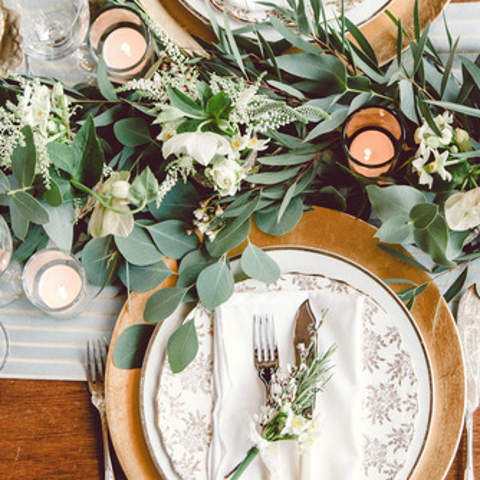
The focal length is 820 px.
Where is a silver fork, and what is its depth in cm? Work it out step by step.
Location: (265, 349)
Endpoints: (263, 314), (266, 394)
Size in pixels = sqrt((266 - 263)^2 + (394 - 314)^2) = 80 px
Real size ≈ 7.1 cm
Distance from the camera = focal length * real size / size in pixels = 820 * 7.1 / 80 = 72.8 cm
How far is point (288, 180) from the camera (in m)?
0.707
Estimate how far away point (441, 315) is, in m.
0.716
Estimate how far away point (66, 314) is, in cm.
73.9
